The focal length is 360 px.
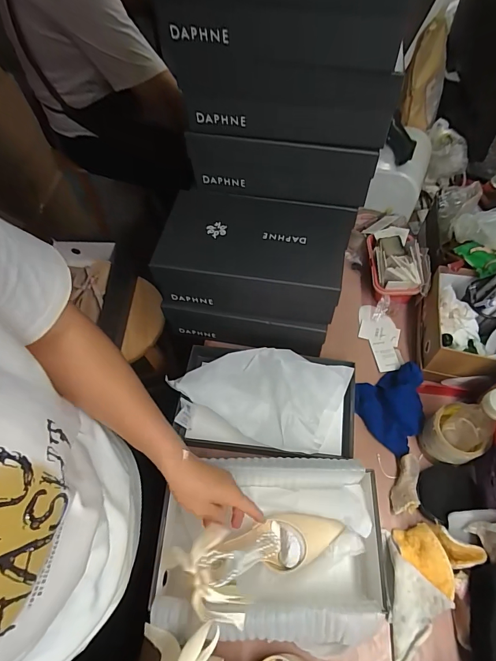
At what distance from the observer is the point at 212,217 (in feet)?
2.098

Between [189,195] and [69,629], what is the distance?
2.065ft

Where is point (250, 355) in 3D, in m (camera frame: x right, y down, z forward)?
(0.009, 0.051, 0.630)

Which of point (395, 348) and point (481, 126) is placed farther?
point (481, 126)

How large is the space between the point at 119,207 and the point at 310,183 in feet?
3.863

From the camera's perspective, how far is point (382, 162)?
81.5 centimetres

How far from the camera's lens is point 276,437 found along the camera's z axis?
0.565 metres

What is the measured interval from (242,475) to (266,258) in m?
0.340

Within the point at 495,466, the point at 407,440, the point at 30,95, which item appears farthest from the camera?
the point at 30,95

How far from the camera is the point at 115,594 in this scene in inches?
15.06

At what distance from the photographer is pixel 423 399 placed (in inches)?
25.59

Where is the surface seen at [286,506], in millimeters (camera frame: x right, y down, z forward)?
(58, 257, 488)

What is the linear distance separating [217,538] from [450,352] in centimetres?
45.5

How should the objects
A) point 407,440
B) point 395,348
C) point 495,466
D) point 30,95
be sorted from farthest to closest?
point 30,95, point 395,348, point 407,440, point 495,466

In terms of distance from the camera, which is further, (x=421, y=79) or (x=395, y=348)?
(x=421, y=79)

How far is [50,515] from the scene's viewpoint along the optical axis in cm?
26.2

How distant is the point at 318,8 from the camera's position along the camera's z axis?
476 mm

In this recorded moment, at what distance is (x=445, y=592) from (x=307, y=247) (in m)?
0.545

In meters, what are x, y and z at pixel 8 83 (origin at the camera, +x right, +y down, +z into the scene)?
(-0.749, -0.763, 1.346)

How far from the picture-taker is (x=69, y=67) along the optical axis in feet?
3.191

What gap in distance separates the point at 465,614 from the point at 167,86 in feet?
3.591

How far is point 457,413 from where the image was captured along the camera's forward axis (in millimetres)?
549

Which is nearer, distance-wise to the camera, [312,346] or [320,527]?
[320,527]
